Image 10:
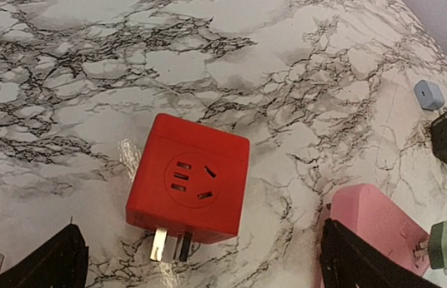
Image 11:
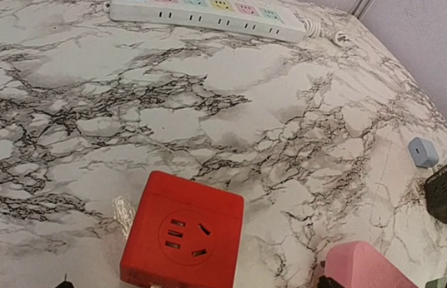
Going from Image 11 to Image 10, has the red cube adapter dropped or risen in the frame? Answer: risen
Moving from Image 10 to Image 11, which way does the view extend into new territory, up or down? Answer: up
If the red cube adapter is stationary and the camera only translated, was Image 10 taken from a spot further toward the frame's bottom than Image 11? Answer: yes
